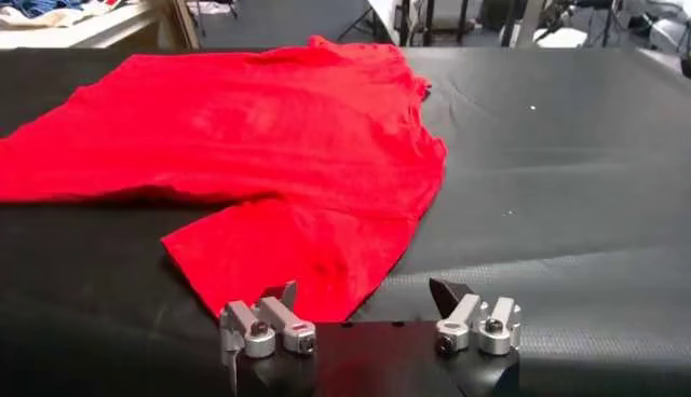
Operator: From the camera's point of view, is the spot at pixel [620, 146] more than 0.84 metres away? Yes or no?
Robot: no
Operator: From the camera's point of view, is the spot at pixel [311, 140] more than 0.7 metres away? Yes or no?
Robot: no
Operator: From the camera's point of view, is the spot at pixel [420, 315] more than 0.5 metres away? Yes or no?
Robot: no
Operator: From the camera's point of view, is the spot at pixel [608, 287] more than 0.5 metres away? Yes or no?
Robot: no
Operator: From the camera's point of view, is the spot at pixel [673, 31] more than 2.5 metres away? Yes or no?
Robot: no
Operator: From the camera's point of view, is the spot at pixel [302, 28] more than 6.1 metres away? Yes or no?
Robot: no
